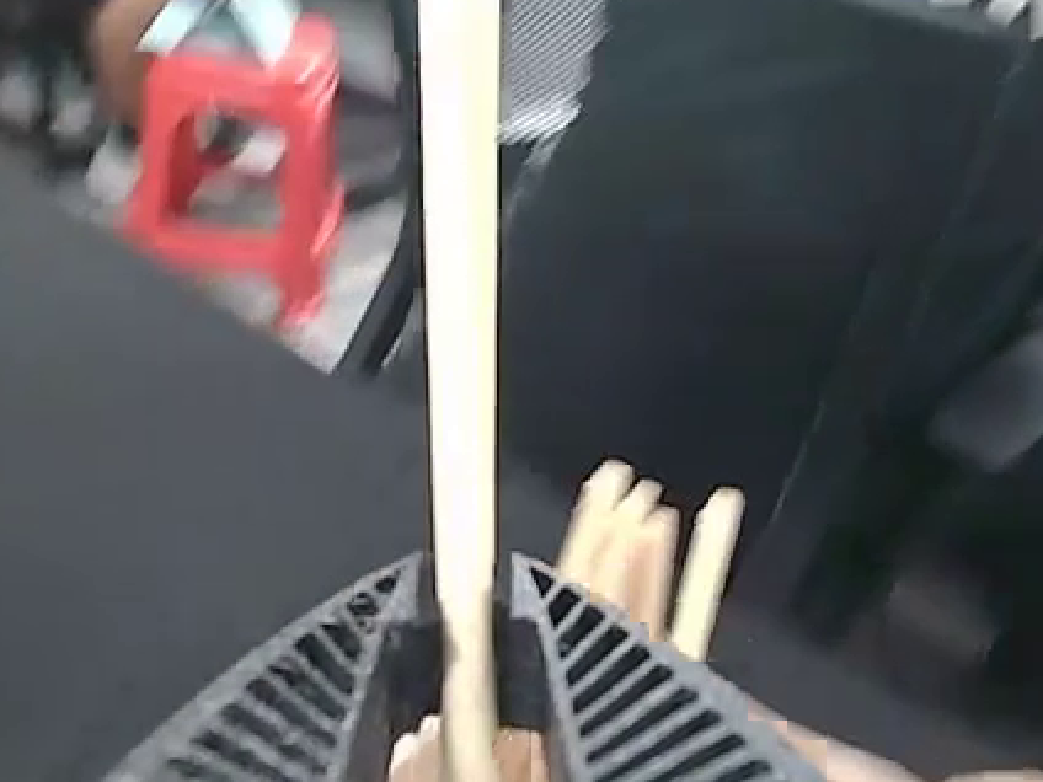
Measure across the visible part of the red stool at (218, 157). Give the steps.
Real size ≈ 28.0 cm
Edges: (142, 147), (334, 173)
Size in the image = √((334 − 142)² + (173 − 147)²) = 194 px
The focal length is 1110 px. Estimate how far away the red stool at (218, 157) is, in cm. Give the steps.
Depth = focal length × real size / size in the image = 1110 × 28.0 / 194 = 160.2 cm
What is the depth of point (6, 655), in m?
0.342
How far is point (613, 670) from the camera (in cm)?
10.9
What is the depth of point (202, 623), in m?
0.367
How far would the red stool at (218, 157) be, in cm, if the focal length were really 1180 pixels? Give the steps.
Depth = focal length × real size / size in the image = 1180 × 28.0 / 194 = 170.3 cm
